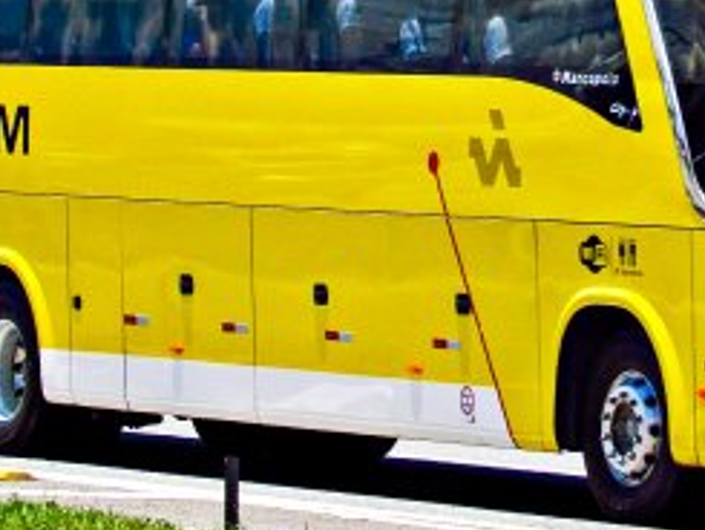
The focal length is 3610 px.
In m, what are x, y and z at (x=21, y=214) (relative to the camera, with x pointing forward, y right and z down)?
(24.29, -2.22, -0.34)

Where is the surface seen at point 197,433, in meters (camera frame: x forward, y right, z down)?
(26.50, -1.14, 1.23)

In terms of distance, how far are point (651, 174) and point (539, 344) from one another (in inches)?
56.1

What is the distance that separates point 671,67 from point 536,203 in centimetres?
136

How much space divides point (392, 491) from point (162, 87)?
2.96m

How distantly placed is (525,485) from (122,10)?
13.2 ft

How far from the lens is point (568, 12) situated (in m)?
20.0

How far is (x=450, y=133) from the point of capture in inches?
818

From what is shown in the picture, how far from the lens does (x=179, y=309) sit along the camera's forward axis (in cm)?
2302

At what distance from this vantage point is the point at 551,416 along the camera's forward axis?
66.2 feet

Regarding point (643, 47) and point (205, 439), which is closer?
point (643, 47)

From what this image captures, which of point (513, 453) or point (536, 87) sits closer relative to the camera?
point (536, 87)

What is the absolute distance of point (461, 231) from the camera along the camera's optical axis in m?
20.8

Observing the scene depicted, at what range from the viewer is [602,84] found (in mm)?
19691

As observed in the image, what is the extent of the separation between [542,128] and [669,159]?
1116 mm

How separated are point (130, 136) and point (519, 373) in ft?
13.1

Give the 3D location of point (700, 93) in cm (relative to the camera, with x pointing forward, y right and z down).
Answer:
(1908, 185, -91)

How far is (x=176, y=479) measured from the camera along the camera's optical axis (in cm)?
2286

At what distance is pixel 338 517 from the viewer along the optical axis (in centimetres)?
2011

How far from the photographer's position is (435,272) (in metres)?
21.0

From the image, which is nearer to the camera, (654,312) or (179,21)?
(654,312)
